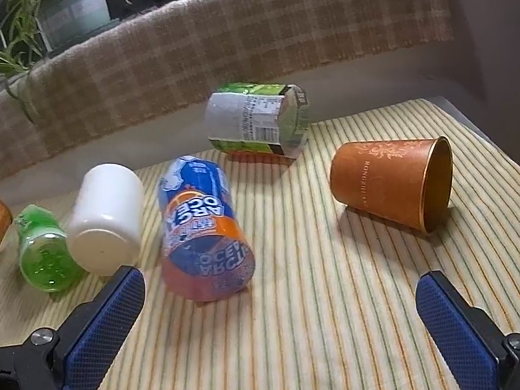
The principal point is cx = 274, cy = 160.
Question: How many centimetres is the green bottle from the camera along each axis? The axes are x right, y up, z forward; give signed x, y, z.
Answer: -22.4, -9.5, 25.4

